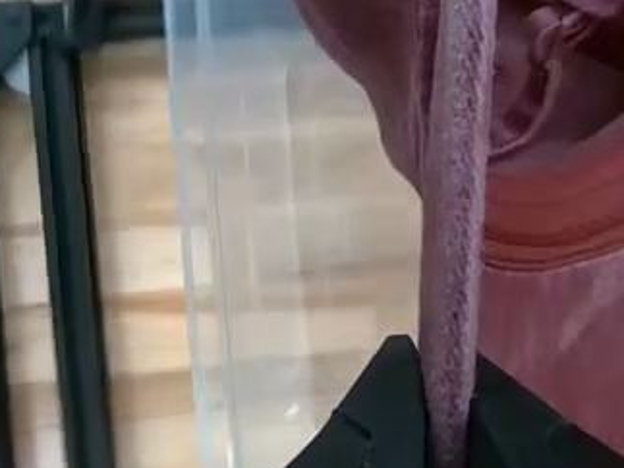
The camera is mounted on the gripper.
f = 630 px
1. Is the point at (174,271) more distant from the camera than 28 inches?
nope
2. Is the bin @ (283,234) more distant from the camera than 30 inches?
nope
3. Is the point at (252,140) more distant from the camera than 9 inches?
yep
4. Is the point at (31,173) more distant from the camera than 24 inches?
nope
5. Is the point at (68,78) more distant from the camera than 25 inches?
nope
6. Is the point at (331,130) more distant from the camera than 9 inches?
yep
